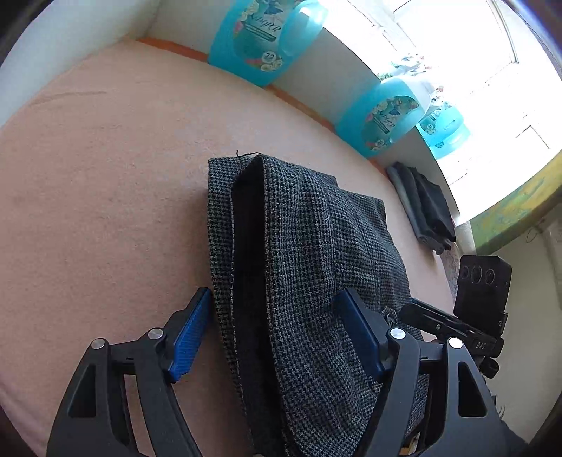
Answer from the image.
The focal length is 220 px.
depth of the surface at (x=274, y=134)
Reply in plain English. Roughly 274 mm.
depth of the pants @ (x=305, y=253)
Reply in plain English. Roughly 122 mm.
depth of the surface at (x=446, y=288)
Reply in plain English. Roughly 590 mm.
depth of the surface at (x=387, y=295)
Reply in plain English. Roughly 168 mm.
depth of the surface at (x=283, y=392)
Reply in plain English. Roughly 84 mm.
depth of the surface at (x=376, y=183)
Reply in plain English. Roughly 465 mm.
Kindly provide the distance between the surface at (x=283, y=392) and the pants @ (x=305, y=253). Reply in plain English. Somewhere around 77 mm.
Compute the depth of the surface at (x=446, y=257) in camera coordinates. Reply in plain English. Estimated at 1030 mm.
